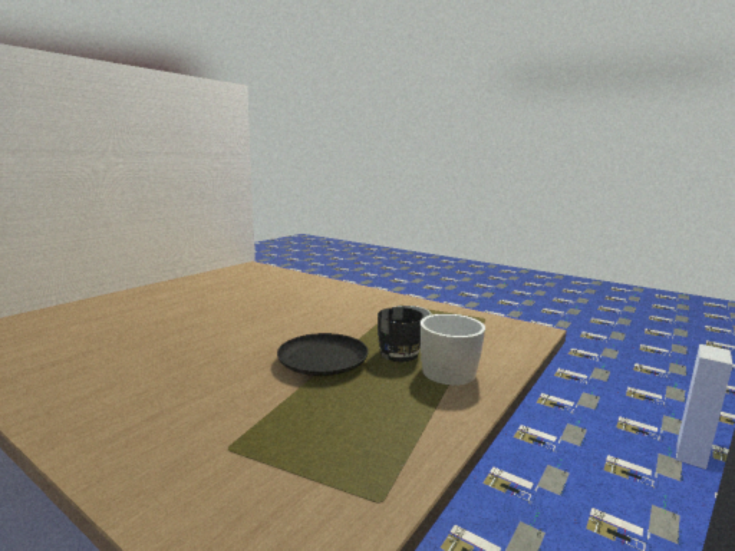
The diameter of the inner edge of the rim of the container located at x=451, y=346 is 9.1 cm.
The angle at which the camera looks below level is 15°.
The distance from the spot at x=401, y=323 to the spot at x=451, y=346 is 10.2 cm.
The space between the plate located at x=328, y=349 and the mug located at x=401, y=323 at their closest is 2.3 cm.
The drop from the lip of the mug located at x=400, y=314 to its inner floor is 7.1 cm.
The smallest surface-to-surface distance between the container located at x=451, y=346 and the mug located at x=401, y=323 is 1.1 cm.
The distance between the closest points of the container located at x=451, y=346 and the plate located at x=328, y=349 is 8.8 cm.
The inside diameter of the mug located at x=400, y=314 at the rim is 7.9 cm.
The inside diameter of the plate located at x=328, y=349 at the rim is 14.7 cm.
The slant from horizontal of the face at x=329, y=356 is 0°.
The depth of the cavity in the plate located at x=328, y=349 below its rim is 1.5 cm.
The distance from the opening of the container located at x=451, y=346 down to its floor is 8.0 cm.
